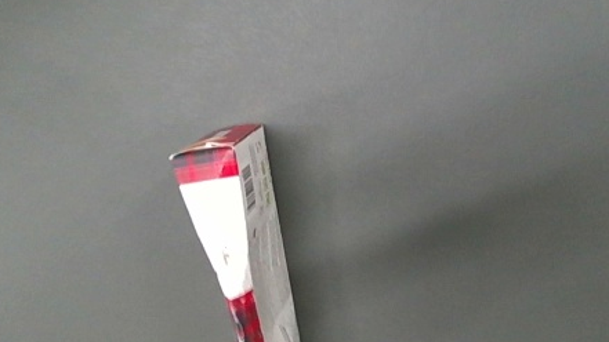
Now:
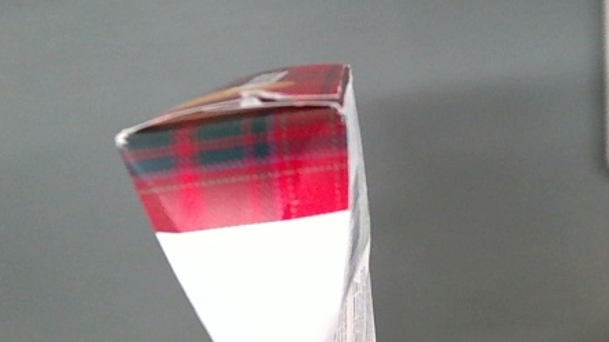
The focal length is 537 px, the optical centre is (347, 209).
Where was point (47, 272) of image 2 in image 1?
[384, 201]
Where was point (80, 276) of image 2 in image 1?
[424, 194]
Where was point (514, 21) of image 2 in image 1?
out of view
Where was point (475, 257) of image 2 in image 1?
out of view
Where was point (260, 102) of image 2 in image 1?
moved
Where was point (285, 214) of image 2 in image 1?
moved
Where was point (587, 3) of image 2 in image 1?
out of view
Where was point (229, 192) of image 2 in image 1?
moved
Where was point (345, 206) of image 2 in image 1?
moved
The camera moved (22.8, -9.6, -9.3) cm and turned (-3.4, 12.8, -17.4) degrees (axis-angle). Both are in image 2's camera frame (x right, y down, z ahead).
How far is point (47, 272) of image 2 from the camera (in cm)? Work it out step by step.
Match in image 1: (384, 201)
Lens distortion: small
With the camera's turn undone = (384, 201) rotated by (3.4, -12.8, 17.4) degrees = (271, 162)
Disparity in x = 271 - 47 = 224 px
Pixels from centre = 271 - 347 = -76 px
Depth = (focal length * move right - pixels from centre * move ahead) / disparity = (537 * 22.8 - (-76) * (-9.3)) / 224 = (12243.6 - 706.8) / 224 = 11536.8 / 224 = 51.5 cm
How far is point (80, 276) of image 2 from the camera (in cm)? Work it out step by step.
Match in image 1: (424, 194)
Lens distortion: small
With the camera's turn undone = (424, 194) rotated by (3.4, -12.8, 17.4) degrees = (311, 168)
Disparity in x = 311 - 80 = 231 px
Pixels from centre = 311 - 347 = -36 px
Depth = (focal length * move right - pixels from centre * move ahead) / disparity = (537 * 22.8 - (-36) * (-9.3)) / 231 = (12243.6 - 334.8) / 231 = 11908.8 / 231 = 51.6 cm
